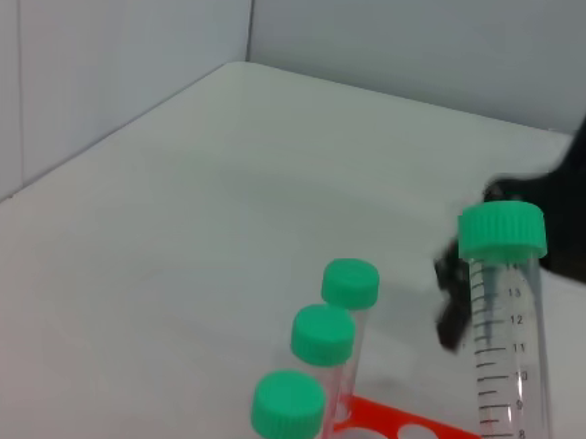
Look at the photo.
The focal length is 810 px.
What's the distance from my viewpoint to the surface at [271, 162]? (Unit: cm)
Close to 64.9 centimetres.
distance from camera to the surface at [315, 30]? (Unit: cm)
Close to 83.5 centimetres.
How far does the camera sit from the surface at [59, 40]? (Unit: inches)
21.5 inches or so.
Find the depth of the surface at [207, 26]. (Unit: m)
It's 0.760 metres away.
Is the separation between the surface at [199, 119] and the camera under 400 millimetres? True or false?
false
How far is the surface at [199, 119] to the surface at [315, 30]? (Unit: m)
Around 0.200 metres.
